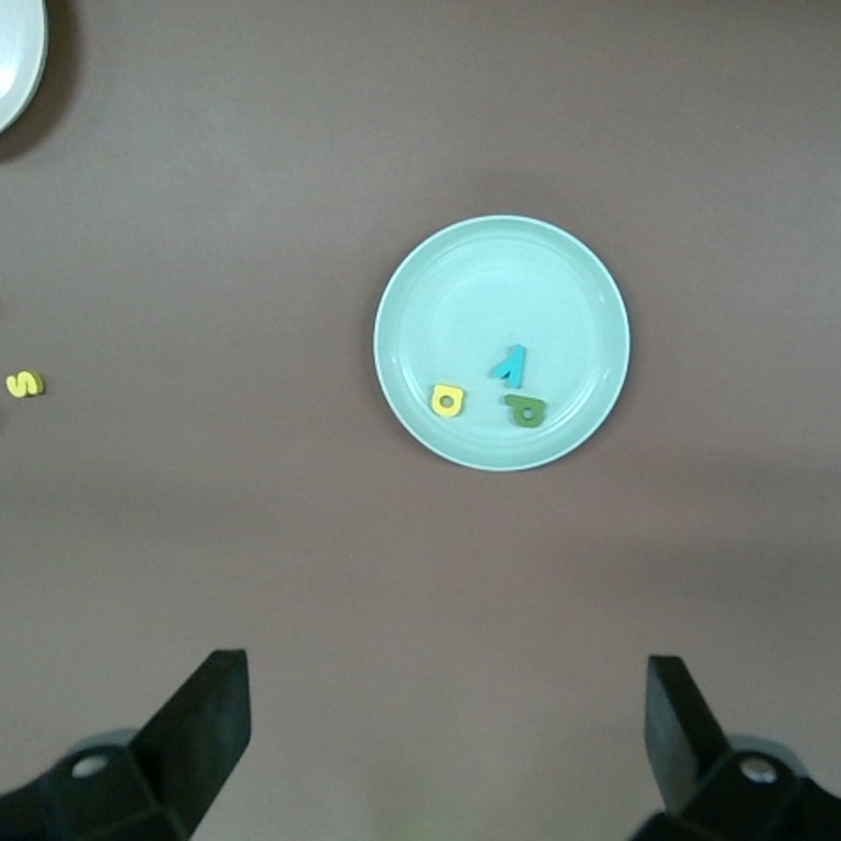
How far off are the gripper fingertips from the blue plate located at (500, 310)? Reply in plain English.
The separation between the fingertips and the blue plate measures 16.0 inches.
